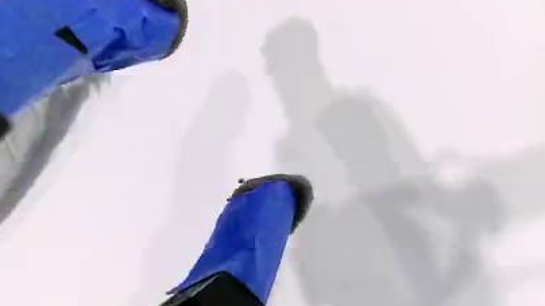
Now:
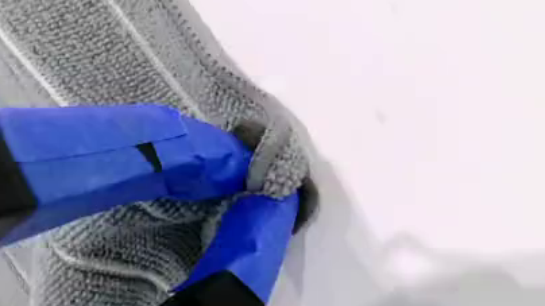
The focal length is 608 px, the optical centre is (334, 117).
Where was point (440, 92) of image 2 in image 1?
out of view
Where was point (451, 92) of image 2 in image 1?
out of view
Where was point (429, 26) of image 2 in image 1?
out of view
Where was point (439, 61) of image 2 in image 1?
out of view
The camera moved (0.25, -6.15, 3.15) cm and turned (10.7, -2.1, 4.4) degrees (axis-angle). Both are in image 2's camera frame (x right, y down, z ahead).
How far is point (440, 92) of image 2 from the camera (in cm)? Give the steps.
Same point in image 1: out of view, so can't triangulate
Estimated depth ≈ 13.6 cm
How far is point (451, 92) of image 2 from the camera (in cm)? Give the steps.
Same point in image 1: out of view, so can't triangulate
Estimated depth ≈ 13.5 cm
